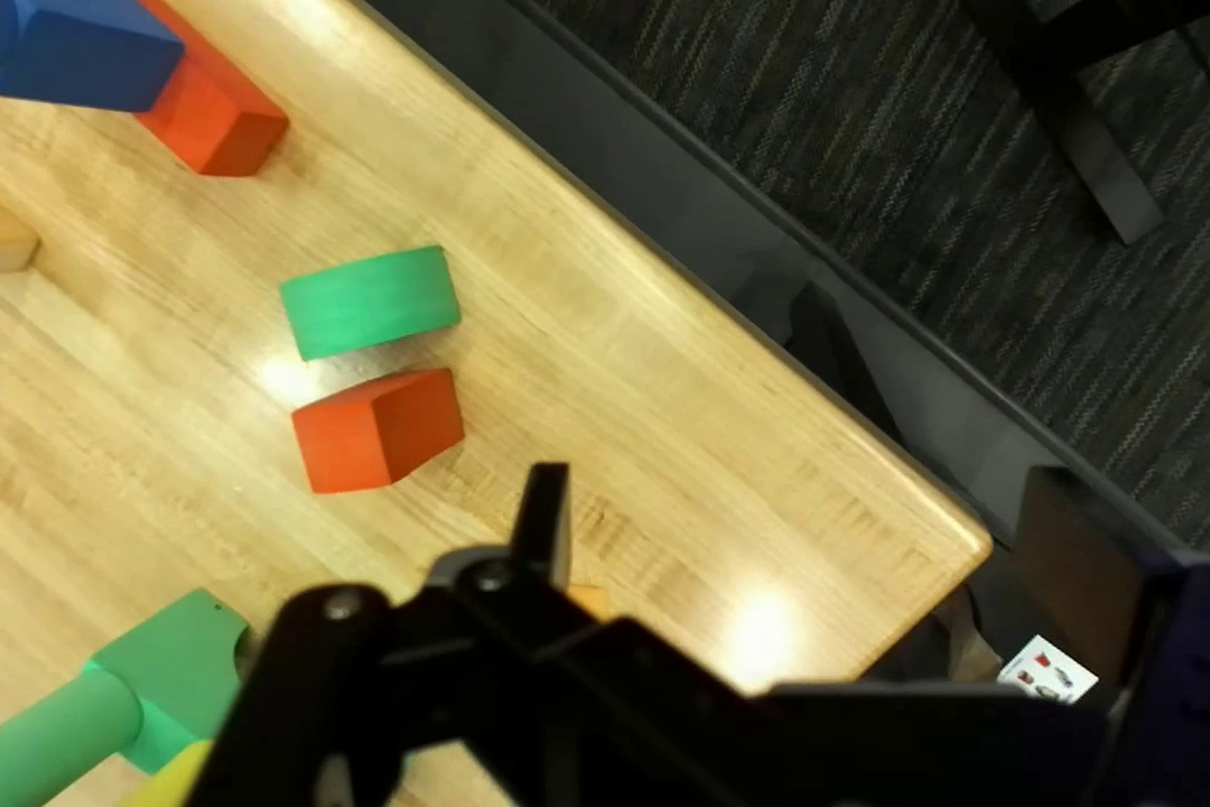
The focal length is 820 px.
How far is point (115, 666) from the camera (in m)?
0.383
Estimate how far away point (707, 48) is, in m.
1.291
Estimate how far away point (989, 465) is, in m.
1.375
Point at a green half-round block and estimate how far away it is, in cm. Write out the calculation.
Position in the image: (372, 300)
Opposite edges: (289, 322), (451, 281)
Apparent size = sqrt((451 - 289)^2 + (322 - 281)^2) = 167 px
Physical size: about 7.4 cm
Distance from the camera = focal length * physical size / apparent size = 820 * 7.4 / 167 = 36.3 cm
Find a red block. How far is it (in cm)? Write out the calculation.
Position in the image: (213, 119)
Opposite edges: (154, 133), (224, 57)
Apparent size = sqrt((224 - 154)^2 + (133 - 57)^2) = 103 px
Physical size: about 4.6 cm
Distance from the camera = focal length * physical size / apparent size = 820 * 4.6 / 103 = 36.6 cm
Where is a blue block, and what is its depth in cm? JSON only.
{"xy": [93, 57], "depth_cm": 30.6}
